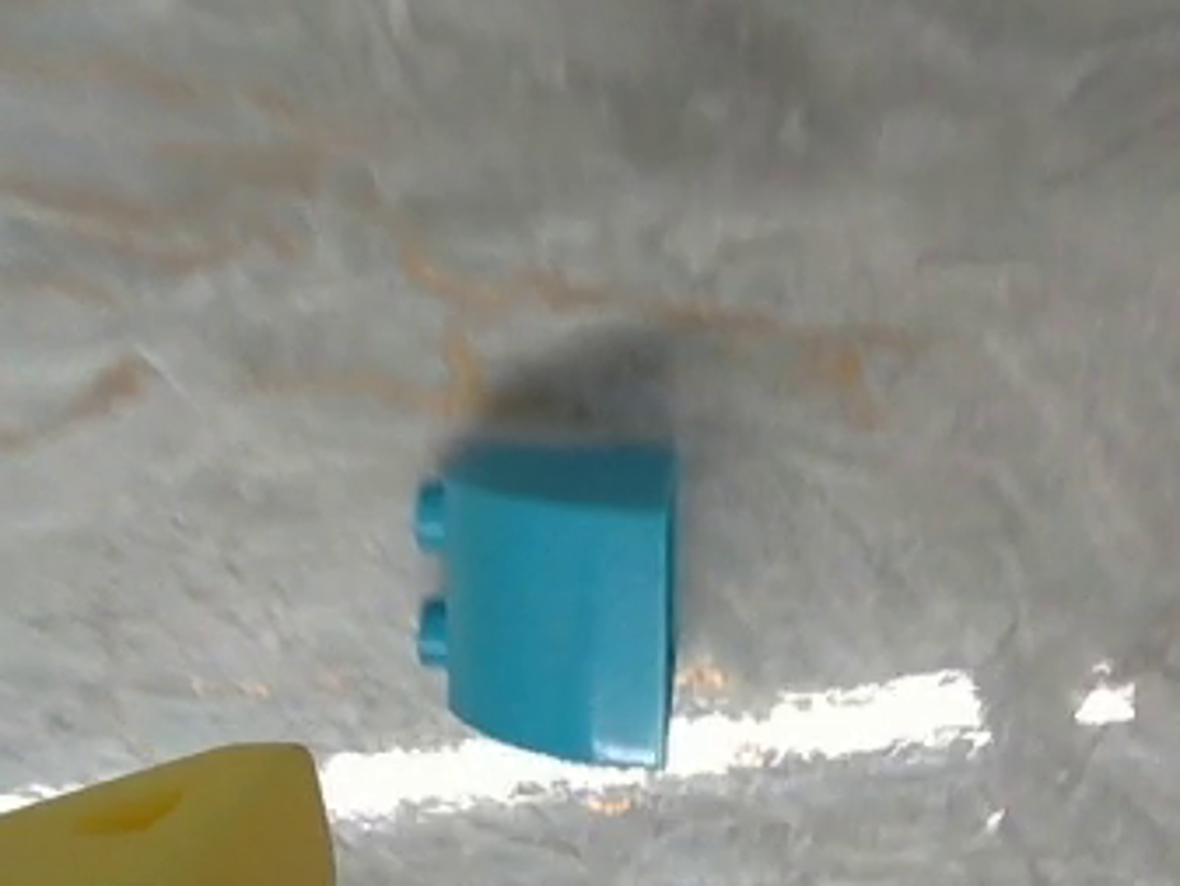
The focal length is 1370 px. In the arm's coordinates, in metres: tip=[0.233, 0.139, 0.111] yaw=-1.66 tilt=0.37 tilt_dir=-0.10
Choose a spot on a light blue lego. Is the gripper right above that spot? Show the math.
Light blue lego: at (554, 600)
Spot straight below the gripper: (781, 487)
Gap right in the picture ≈ -0.027 m
Gap up in the picture ≈ -0.006 m
Picture right, in the arm's axes = (cos(yaw), sin(yaw)) = (cos(-1.66), sin(-1.66)) = (-0.089, -0.996)
Picture up, in the arm's axes = (-sin(yaw), cos(yaw)) = (0.996, -0.089)
Move = gap right · picture right + gap up · picture up = -0.027 · (-0.089, -0.996) + (-0.006) · (0.996, -0.089) = (-0.004, 0.027) m
Goal = tip + move = (0.233, 0.139) + (-0.004, 0.027) = (0.229, 0.166) m
Distance to move = √((-0.004)² + 0.027²) = 0.027 m
Lined up (within 0.02 m)? 0.027 ≥ 0.02, so no
